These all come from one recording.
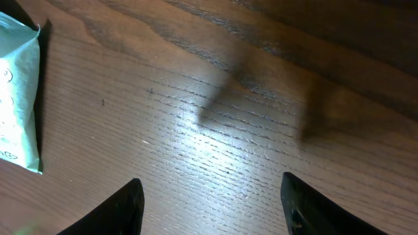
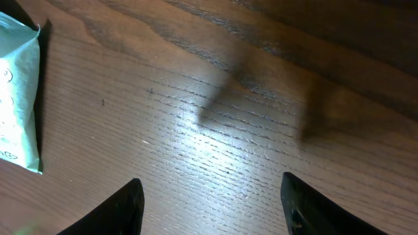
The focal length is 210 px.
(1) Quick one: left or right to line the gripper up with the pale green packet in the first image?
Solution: left
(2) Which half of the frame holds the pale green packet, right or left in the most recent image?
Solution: left
